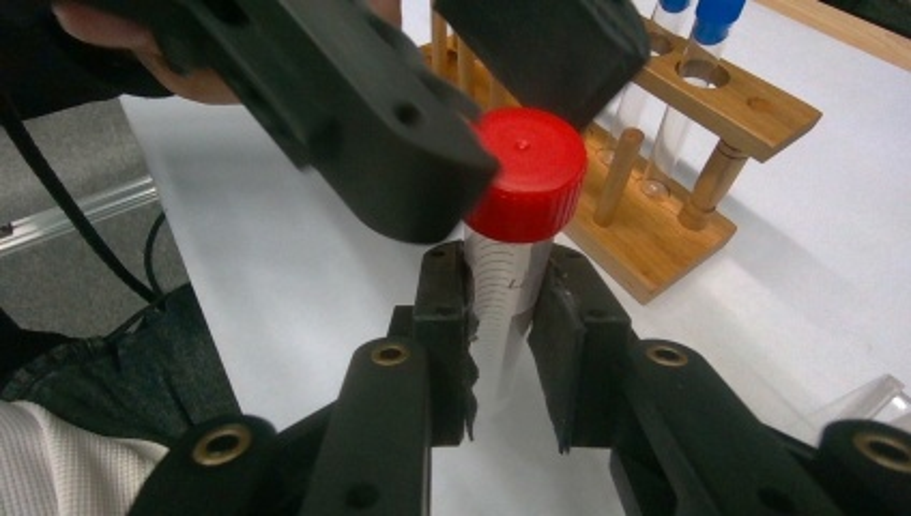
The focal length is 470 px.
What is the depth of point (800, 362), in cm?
21.3
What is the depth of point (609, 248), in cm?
23.4
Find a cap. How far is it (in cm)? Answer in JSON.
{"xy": [540, 185], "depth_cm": 5.9}
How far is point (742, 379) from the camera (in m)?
0.208
